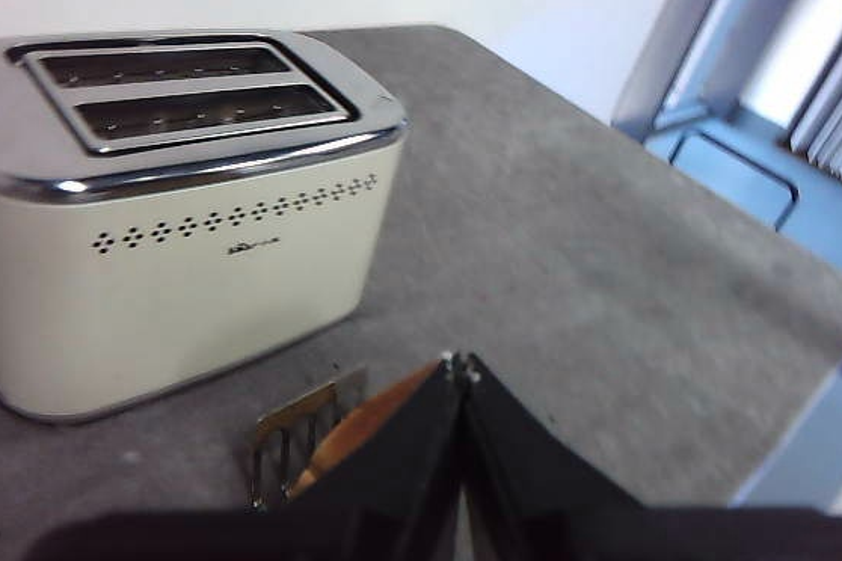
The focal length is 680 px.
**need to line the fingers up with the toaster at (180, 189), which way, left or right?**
left

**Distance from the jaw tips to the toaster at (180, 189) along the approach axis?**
20.9 cm

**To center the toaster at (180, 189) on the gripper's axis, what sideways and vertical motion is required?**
13.7 cm to the left, 2.3 cm down

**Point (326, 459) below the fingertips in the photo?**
yes

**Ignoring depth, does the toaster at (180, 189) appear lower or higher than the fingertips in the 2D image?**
higher

